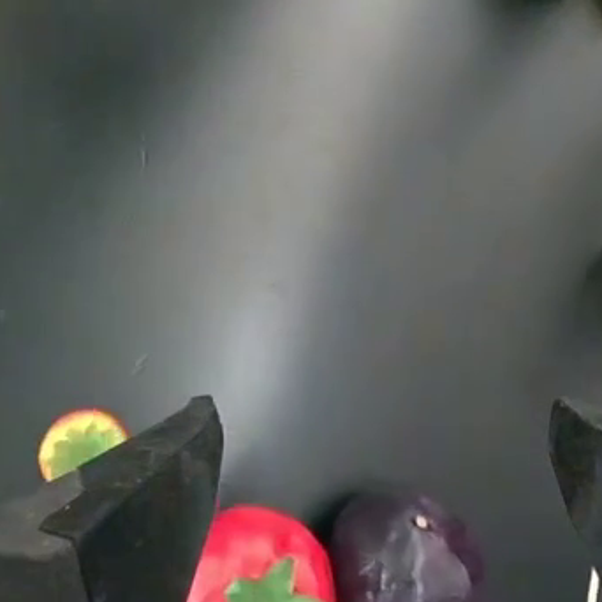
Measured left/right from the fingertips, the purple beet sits 0.018 meters right.
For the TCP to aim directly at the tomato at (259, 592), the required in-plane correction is 0.038 meters left and 0.102 meters down.
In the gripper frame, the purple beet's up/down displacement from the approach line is 0.114 meters down.
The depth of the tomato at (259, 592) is 0.200 meters.
